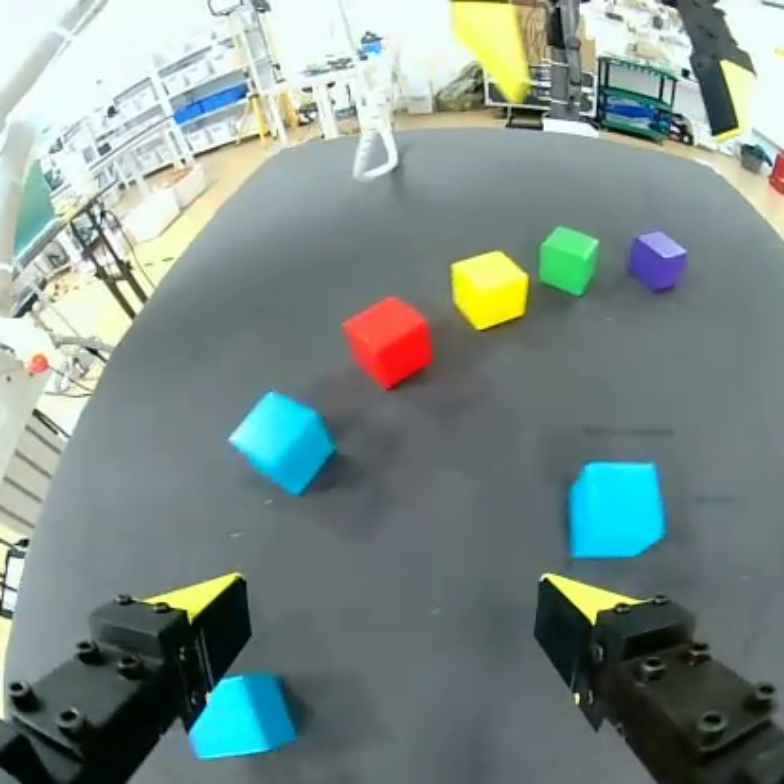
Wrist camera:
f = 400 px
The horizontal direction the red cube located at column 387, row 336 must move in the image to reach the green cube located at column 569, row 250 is right.
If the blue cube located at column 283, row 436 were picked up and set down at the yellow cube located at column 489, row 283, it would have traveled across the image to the right.
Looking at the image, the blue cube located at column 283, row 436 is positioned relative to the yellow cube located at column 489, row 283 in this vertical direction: down.
